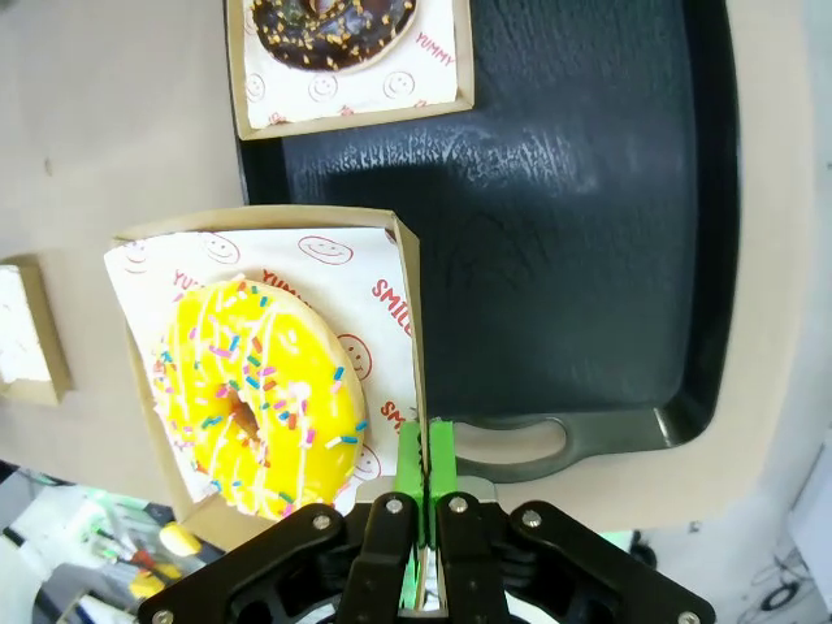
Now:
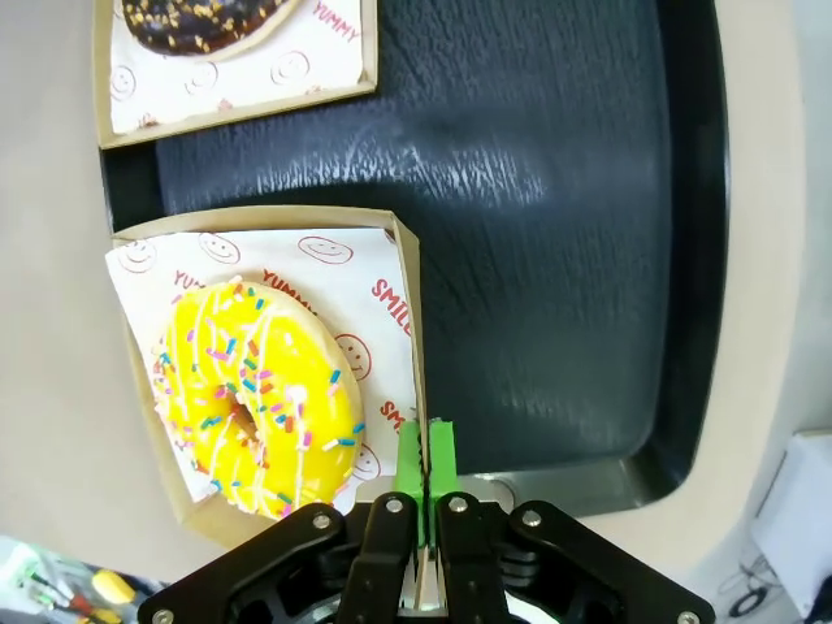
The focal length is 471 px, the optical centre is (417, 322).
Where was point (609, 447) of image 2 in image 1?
[645, 398]
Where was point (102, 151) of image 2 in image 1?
[240, 142]
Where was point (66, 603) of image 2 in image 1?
[129, 557]
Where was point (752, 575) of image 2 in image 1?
[785, 568]
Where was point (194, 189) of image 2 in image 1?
[316, 176]
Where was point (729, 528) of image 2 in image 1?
[750, 485]
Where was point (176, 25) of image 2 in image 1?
[310, 48]
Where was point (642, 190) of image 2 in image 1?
[673, 187]
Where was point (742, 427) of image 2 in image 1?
[760, 389]
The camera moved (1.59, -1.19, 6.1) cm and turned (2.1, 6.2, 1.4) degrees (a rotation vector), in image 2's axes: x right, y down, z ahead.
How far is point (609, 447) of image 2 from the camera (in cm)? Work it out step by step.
Same point in image 1: (645, 398)
Lens distortion: too large to triangulate
Depth by eye ≈ 24.7 cm
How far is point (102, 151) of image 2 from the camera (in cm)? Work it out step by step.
Same point in image 1: (240, 142)
Lens distortion: too large to triangulate
Depth by eye ≈ 17.5 cm
